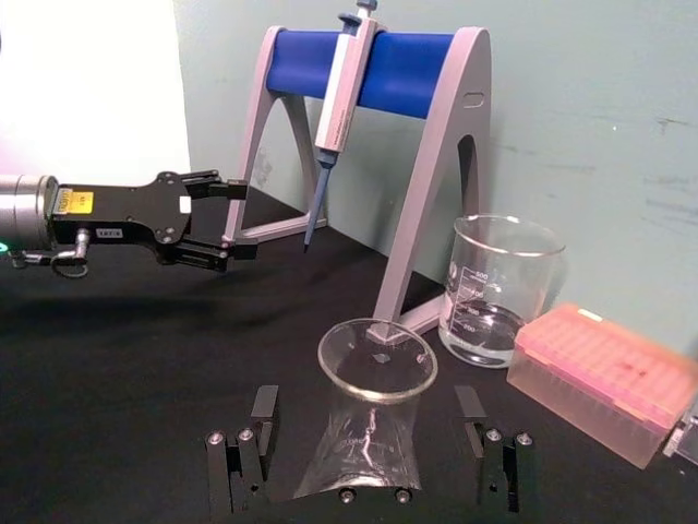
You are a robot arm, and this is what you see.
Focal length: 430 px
From the camera's point of view, which is nearer: the spot at pixel (x=271, y=188) or the spot at pixel (x=469, y=353)? Tell me briefly.
Answer: The spot at pixel (x=469, y=353) is in front.
How far into the scene is the spot at pixel (x=331, y=121), counting from the camera, in cm? Tell me briefly.
Answer: Its depth is about 40.3 cm.
Is a flask in the frame?
Answer: yes
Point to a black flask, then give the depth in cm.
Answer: I can't answer that: there isn't a black flask in the photo.
